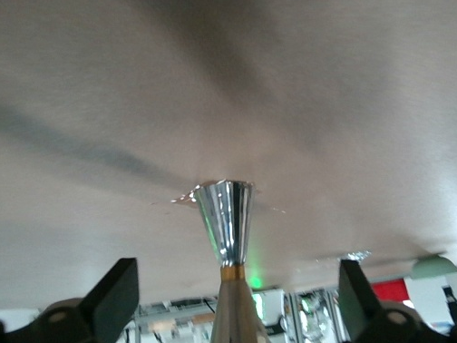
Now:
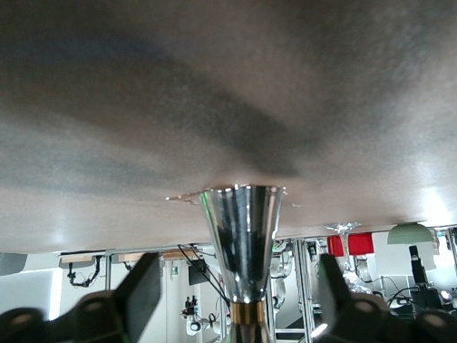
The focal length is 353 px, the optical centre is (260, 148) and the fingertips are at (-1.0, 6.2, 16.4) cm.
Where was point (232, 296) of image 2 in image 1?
[220, 264]
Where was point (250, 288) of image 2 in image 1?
[232, 255]
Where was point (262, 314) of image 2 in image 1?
[243, 273]
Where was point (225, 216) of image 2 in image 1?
[211, 205]
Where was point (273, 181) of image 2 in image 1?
[254, 178]
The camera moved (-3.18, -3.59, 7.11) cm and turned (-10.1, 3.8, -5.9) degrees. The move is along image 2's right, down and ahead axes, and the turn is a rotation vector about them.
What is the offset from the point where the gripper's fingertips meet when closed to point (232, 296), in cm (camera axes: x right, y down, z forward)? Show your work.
Match in image 1: (220, 264)
Lens distortion: small
With the camera's turn undone = (220, 264) rotated by (10.1, -3.8, 5.9) degrees = (190, 193)
Parallax in y = 193 - 296 = -103 px
Pixels from centre = 193 - 148 = 45 px
Depth = (focal length * move down - pixels from centre * move ahead) / parallax = (353 * (-3.59) - 45 * 7.11) / (-103) = (-1267.27 - 319.95) / (-103) = -1587.22 / (-103) = 15.4 cm
Right of the camera = (x - centre x) * depth / focal length = (232 - 260) * 15.4 / 353 = -1.2 cm
Down from the camera = (y - centre y) * depth / focal length = (296 - 148) * 15.4 / 353 = 6.5 cm
From the fingertips = (right, down, depth) - fingertips = (-1.2, 6.5, 15.4) - (-1.0, 6.2, 16.4) = (-0.2, 0.3, -1.0) cm
Between the fingers? yes
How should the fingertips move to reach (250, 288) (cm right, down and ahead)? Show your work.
Match in image 1: (232, 255)
Lens distortion: small
With the camera's turn undone = (232, 255) rotated by (10.1, -3.8, 5.9) degrees = (202, 186)
Parallax in y = 186 - 288 = -102 px
Pixels from centre = 186 - 148 = 38 px
Depth = (focal length * move down - pixels from centre * move ahead) / parallax = (353 * (-3.59) - 38 * 7.11) / (-102) = (-1267.27 - 270.18) / (-102) = -1537.45 / (-102) = 15.1 cm
Right of the camera = (x - centre x) * depth / focal length = (250 - 260) * 15.1 / 353 = -0.4 cm
Down from the camera = (y - centre y) * depth / focal length = (288 - 148) * 15.1 / 353 = 6.0 cm
From the fingertips = (right, down, depth) - fingertips = (-0.4, 6.0, 15.1) - (-1.0, 6.2, 16.4) = (0.6, -0.2, -1.3) cm
Between the fingers? yes
